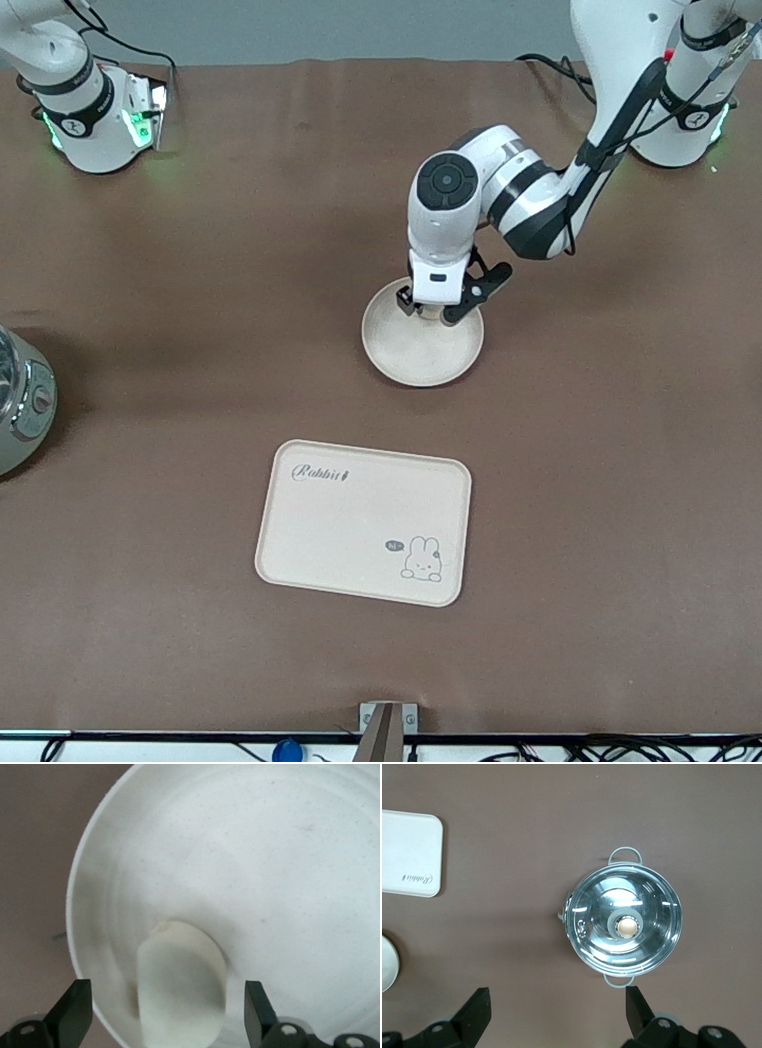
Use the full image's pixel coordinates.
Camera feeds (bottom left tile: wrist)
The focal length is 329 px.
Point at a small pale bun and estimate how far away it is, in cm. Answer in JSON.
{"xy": [178, 1001], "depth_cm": 16.3}
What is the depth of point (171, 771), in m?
0.150
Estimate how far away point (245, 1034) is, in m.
0.188
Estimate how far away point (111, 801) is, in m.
0.142
